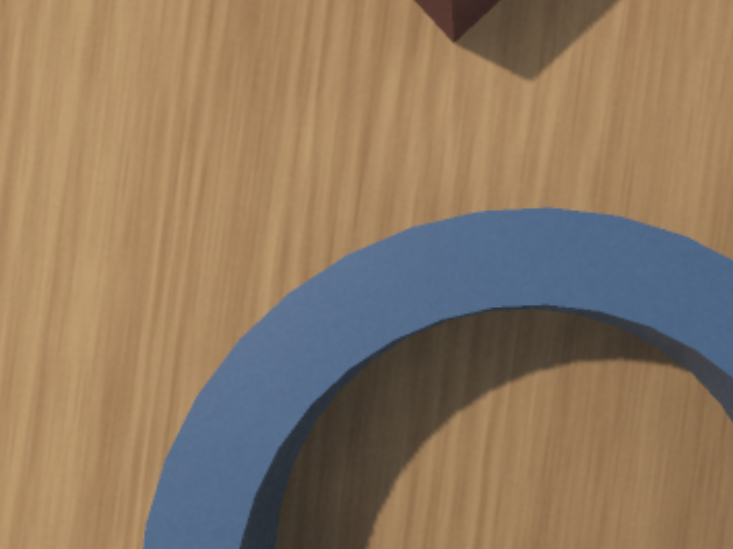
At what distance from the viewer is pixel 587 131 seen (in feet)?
0.441

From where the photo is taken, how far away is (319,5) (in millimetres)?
140

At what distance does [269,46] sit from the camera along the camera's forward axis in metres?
0.141

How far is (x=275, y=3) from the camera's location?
0.141 metres

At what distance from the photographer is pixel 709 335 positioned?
0.352 feet

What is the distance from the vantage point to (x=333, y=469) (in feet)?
0.446

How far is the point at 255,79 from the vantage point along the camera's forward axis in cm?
14.1

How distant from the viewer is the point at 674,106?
5.25 inches
